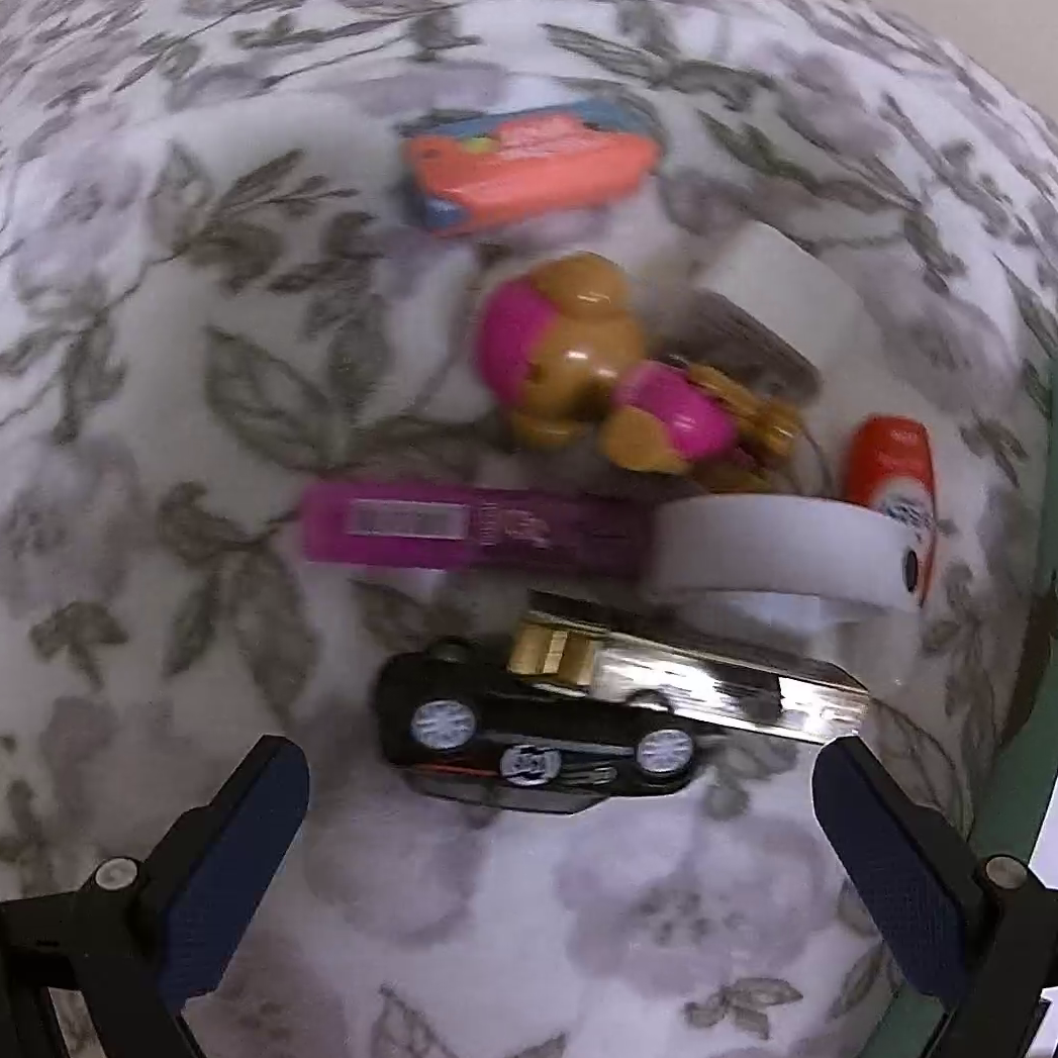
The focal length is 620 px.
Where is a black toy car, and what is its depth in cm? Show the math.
Location: (468, 728)
Opposite edges: (372, 696), (687, 783)
Size in pixels = √((687 - 372)² + (783 - 696)²) = 327 px
Real size ≈ 6.4 cm
Depth = focal length × real size / size in pixels = 620 × 6.4 / 327 = 12.1 cm
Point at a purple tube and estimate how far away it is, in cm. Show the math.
Location: (435, 526)
Opposite edges: (473, 567), (477, 488)
Size in pixels = √((477 - 473)² + (567 - 488)²) = 79 px
Real size ≈ 1.8 cm
Depth = focal length × real size / size in pixels = 620 × 1.8 / 79 = 14.1 cm
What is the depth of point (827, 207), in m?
0.180
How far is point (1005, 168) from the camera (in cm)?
20.3
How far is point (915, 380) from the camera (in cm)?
17.2
